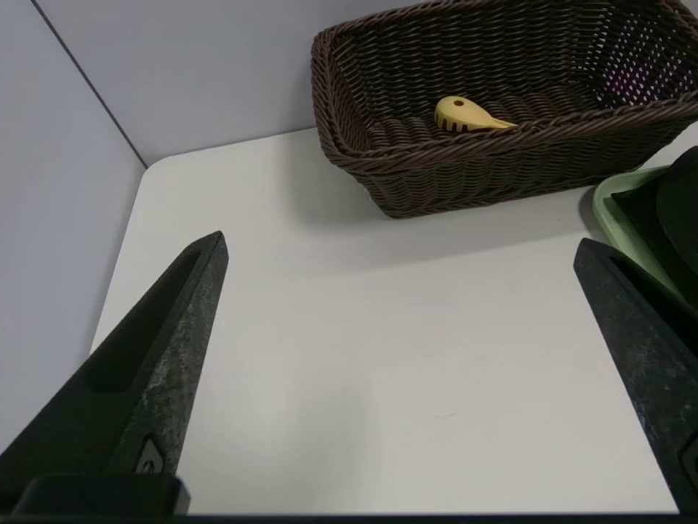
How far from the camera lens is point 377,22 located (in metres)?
0.422

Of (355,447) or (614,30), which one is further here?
(614,30)

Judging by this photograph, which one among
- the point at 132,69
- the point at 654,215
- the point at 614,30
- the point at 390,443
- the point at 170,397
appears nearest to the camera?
the point at 170,397

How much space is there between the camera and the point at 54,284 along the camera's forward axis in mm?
375

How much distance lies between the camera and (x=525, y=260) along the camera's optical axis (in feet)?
1.201

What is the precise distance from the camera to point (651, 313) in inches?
3.47

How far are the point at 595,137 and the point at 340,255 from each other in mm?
212

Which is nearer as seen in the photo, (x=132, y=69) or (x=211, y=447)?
(x=211, y=447)

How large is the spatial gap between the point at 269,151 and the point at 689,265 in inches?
15.51

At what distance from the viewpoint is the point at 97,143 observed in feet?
1.523

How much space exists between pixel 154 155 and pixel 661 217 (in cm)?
50.1

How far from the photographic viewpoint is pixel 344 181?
18.06 inches

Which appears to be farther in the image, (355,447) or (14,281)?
(14,281)

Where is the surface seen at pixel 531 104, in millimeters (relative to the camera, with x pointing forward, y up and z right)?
(464, 158, 183)

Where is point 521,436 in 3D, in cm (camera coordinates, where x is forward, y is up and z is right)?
(29.0, -10.9, 10.8)

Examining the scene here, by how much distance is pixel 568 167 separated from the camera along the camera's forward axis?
365 mm

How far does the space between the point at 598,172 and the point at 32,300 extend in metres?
0.453

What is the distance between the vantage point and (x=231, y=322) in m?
0.383

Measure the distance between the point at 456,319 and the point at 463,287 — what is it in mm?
29

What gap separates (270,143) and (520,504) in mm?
414

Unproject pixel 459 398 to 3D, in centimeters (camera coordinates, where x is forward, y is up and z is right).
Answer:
(31.2, -9.1, 7.4)

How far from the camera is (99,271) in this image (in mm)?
434

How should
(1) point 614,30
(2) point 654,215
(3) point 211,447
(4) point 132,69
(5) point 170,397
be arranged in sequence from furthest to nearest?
(4) point 132,69 → (1) point 614,30 → (2) point 654,215 → (3) point 211,447 → (5) point 170,397
